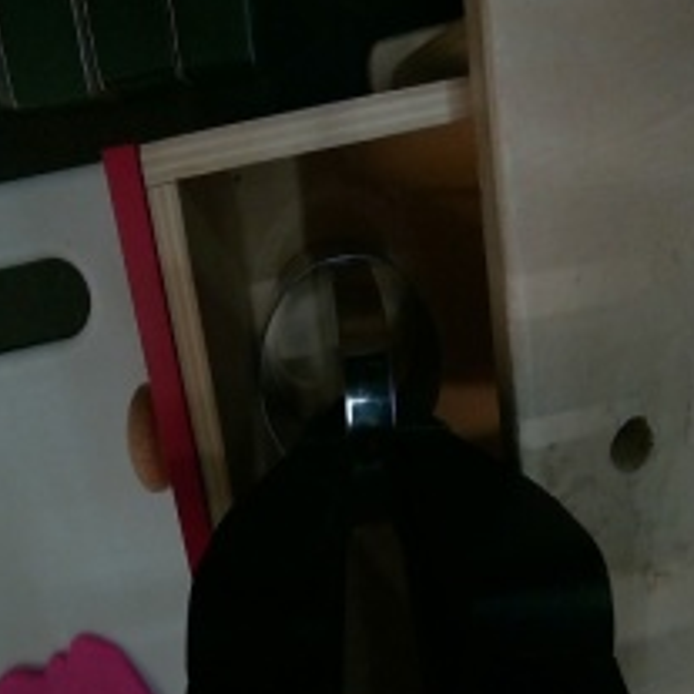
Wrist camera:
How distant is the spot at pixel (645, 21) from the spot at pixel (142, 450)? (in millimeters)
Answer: They're about 138 millimeters apart.
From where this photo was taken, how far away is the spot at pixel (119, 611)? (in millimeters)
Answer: I'd estimate 205 millimeters.
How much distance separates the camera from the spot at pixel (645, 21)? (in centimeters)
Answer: About 9.7 centimeters.
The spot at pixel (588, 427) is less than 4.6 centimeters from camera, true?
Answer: No.
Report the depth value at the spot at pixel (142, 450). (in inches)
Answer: Roughly 5.7 inches.
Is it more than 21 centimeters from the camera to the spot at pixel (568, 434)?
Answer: No.
